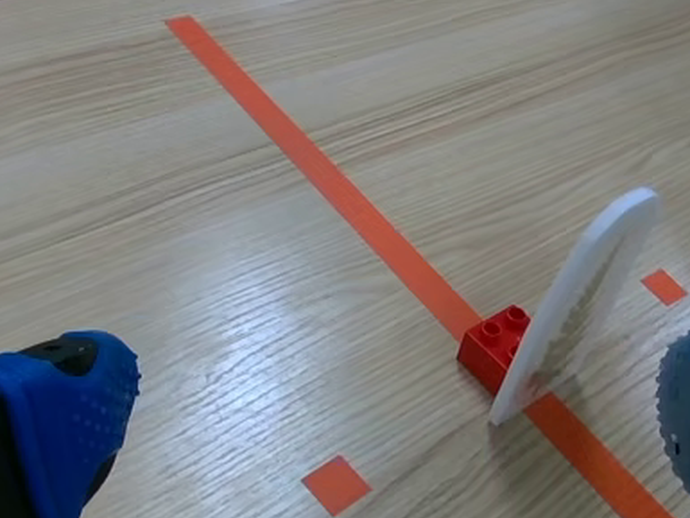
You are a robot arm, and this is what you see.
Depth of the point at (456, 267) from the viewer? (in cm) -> 36.1
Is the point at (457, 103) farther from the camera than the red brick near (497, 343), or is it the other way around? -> point at (457, 103)
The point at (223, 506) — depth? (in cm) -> 25.8
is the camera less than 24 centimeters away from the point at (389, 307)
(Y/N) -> N
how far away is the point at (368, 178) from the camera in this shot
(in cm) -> 39.9
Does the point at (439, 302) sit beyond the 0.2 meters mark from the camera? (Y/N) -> Y
